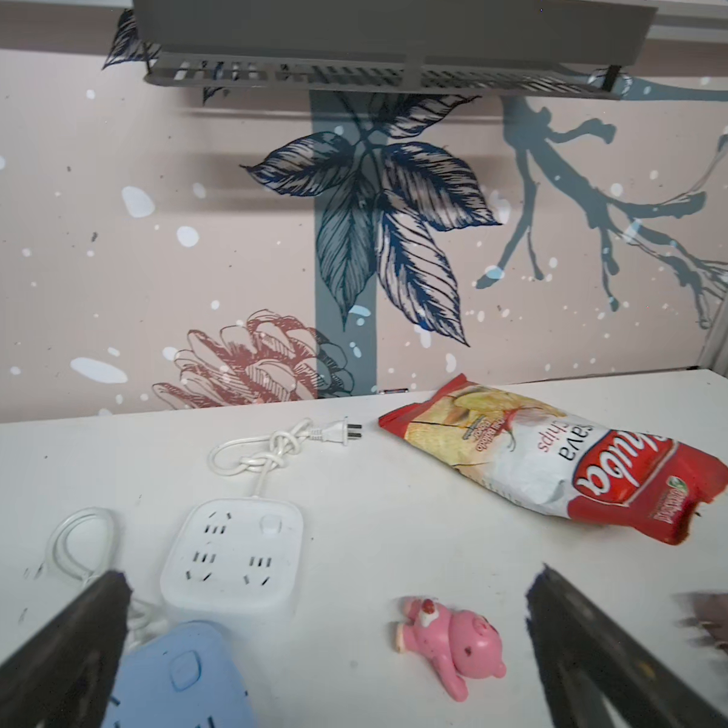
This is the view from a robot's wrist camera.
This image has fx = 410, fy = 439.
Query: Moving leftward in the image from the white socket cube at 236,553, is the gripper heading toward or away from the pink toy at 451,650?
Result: Away from
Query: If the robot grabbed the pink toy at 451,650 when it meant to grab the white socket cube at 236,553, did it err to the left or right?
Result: Right
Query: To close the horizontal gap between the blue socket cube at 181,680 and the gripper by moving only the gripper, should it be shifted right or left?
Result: Left
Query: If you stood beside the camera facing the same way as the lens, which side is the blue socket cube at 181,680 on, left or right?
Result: Left
